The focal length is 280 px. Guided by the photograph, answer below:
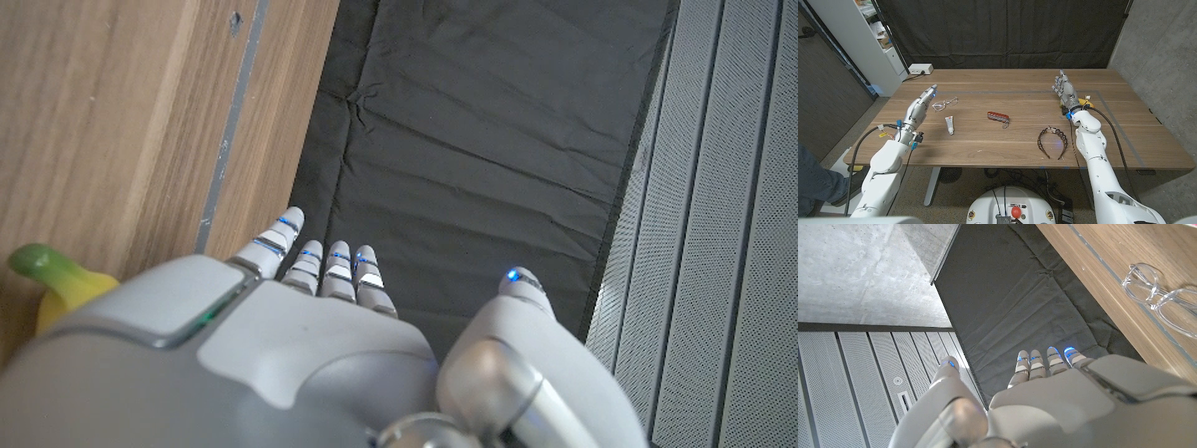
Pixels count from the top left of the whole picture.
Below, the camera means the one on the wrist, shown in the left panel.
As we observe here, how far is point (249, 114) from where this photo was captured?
26.3 centimetres

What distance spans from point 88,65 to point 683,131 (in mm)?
1992

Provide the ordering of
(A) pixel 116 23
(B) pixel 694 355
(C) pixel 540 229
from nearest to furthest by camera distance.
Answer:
(A) pixel 116 23, (C) pixel 540 229, (B) pixel 694 355

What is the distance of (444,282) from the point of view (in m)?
0.681

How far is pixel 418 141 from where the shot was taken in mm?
648

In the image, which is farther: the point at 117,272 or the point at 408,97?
the point at 408,97

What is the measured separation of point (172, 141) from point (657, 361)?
1776 mm

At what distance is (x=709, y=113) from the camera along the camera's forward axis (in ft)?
4.128

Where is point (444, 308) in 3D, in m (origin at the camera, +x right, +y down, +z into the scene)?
(0.126, 0.180, 0.685)

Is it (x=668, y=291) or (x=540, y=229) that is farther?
(x=668, y=291)

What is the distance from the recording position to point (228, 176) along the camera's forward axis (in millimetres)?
252

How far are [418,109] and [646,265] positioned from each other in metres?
1.441

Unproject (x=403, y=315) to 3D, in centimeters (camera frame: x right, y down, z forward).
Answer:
(2.3, 18.7, 65.8)

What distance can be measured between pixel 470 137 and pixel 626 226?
1.338 metres

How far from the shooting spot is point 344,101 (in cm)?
59.9

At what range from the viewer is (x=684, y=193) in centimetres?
127.2

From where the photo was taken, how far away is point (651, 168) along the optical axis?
1.434 m

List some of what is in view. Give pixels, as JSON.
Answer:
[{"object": "toy banana", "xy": [56, 292]}]
